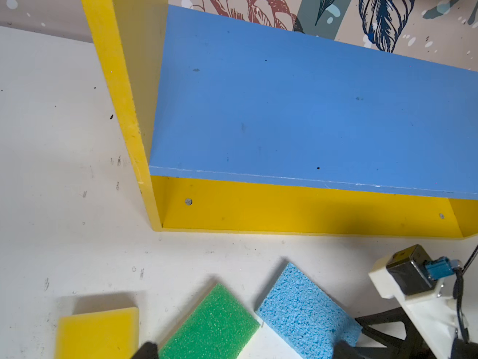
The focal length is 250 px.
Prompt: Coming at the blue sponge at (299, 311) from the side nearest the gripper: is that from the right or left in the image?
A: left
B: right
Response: A

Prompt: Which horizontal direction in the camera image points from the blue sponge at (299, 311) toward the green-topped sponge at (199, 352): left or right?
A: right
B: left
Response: B

